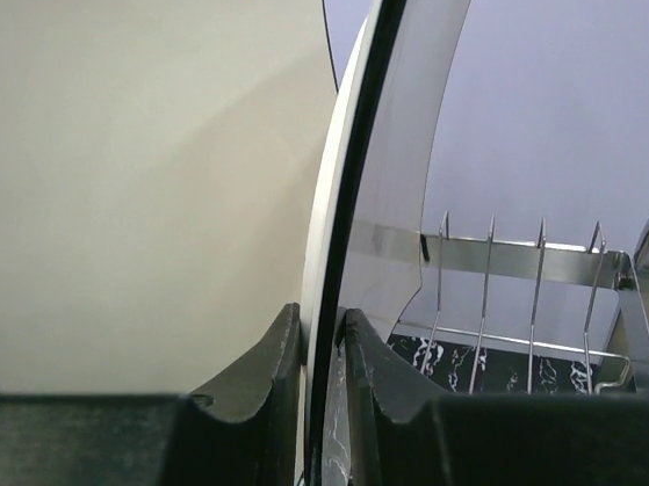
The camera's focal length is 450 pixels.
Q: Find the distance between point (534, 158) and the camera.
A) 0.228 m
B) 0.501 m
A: B)
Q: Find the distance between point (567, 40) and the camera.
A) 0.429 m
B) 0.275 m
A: A)
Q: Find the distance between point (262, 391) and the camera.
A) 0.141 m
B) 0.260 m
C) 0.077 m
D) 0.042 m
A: C)
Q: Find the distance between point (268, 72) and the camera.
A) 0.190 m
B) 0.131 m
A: A)
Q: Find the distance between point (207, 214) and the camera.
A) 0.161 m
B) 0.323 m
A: A)
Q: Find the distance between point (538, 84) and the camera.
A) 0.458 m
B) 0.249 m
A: A)
